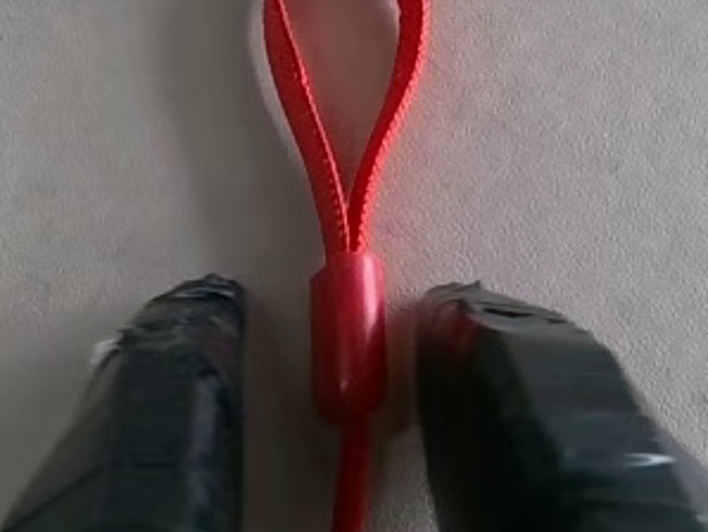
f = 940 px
1. Can you estimate how far the surface at (302, 376) is from the surface at (77, 110)?
0.042 metres
2. Find the red keychain and give the pixel.
(343, 141)
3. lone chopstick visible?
no
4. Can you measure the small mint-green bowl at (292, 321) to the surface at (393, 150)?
I don't see any small mint-green bowl in this image.
